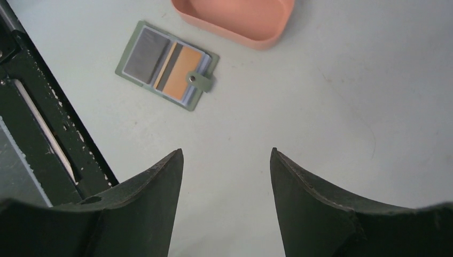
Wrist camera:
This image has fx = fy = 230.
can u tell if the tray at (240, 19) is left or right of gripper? right
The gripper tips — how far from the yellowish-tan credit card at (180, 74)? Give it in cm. 26.8
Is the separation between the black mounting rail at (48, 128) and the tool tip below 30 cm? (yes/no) No.
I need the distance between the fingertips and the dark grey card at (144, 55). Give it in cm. 32.0
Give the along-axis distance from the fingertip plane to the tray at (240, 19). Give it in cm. 30.1
